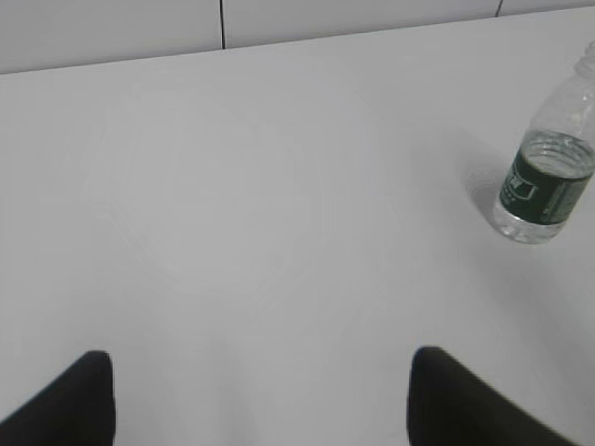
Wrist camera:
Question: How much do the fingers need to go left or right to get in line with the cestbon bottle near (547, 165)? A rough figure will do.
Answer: Right: 23 centimeters

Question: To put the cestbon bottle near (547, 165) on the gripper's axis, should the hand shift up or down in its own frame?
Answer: Down

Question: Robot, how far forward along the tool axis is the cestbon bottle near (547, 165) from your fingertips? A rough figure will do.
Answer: Approximately 31 centimeters

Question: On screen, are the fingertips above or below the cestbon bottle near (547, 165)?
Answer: Below

